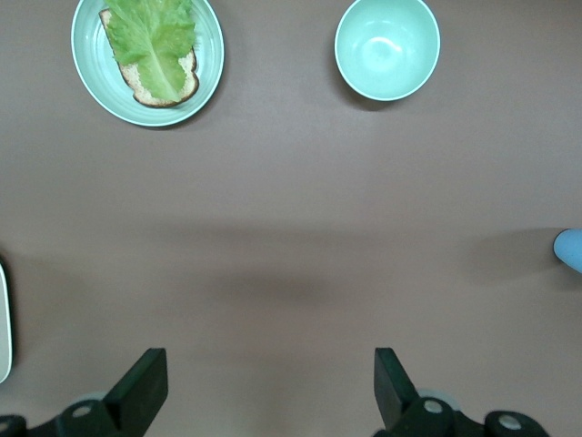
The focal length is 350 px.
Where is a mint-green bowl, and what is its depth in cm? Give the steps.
Location: (386, 47)
Edges: (334, 50), (439, 50)
Apparent size = 439 − 334 = 105 px
Actual size ≈ 13.6 cm
Distance from the camera = focal length × actual size ÷ apparent size = 350 × 13.6 ÷ 105 = 45.3 cm
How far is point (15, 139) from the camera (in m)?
0.509
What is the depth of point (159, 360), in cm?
14.3
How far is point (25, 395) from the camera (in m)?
0.586
